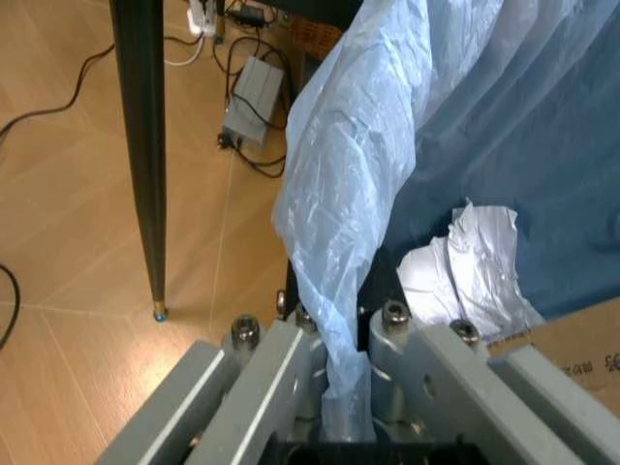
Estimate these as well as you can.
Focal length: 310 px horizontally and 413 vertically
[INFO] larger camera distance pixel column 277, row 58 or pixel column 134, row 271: Pixel column 277, row 58.
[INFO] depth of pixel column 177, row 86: 1045 mm.
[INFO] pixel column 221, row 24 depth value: 1128 mm.
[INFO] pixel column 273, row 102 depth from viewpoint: 1058 mm.
